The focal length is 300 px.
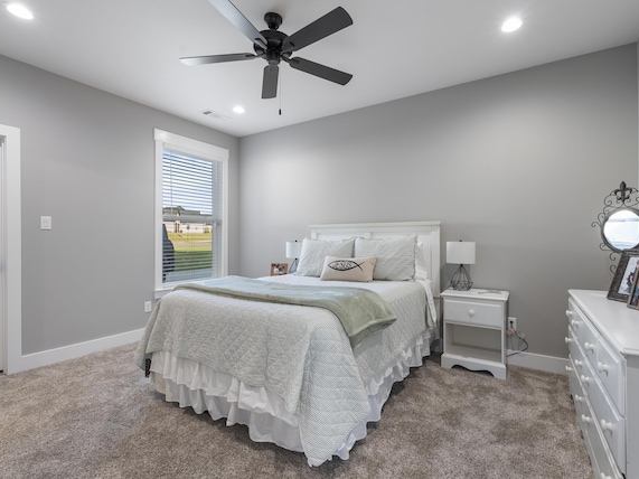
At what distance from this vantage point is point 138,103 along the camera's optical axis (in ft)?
11.6

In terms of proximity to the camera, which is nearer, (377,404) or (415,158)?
(377,404)

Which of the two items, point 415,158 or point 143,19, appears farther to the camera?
point 415,158

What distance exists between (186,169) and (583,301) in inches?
167

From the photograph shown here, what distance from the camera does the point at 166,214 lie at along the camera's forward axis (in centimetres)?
389

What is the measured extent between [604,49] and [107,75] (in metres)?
4.30

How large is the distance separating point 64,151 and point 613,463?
4311mm

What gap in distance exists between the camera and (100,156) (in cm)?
325

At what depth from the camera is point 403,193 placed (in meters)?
3.30

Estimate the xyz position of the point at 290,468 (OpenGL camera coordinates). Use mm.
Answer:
(-138, -1108, -1481)

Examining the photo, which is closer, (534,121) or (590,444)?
(590,444)

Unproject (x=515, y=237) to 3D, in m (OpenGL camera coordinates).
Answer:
(1.78, 0.01, -2.70)

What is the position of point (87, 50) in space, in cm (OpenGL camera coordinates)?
(-188, 153, -256)

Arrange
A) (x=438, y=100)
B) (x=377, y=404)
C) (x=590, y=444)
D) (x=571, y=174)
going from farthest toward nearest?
(x=438, y=100), (x=571, y=174), (x=377, y=404), (x=590, y=444)

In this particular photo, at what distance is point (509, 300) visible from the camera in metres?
2.72

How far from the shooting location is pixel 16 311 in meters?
2.72

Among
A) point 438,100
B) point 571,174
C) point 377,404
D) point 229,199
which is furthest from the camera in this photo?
point 229,199

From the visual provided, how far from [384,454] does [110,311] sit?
10.2 ft

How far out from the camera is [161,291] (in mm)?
3719

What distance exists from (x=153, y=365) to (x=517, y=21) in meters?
3.51

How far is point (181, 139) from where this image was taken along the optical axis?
3.94 metres

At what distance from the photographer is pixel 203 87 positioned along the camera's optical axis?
10.3ft

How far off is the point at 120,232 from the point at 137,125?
122 cm
